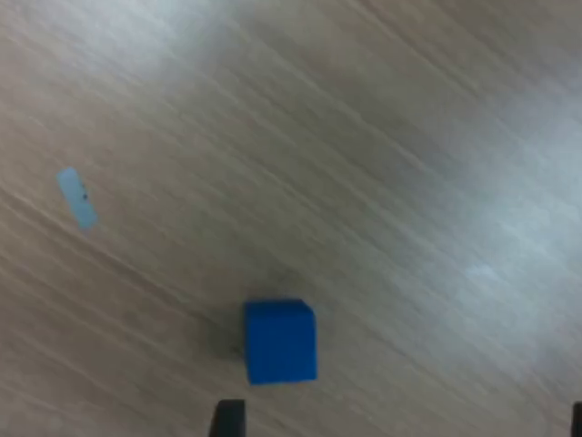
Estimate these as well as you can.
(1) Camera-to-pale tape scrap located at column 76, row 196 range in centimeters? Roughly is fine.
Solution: 22 cm
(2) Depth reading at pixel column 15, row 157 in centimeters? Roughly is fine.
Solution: 21 cm
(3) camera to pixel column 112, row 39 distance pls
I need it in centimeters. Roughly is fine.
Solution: 21 cm
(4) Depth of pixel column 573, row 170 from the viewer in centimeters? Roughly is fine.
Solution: 25 cm
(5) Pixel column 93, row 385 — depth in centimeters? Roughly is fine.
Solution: 22 cm
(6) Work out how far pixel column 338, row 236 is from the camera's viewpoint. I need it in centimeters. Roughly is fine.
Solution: 23 cm
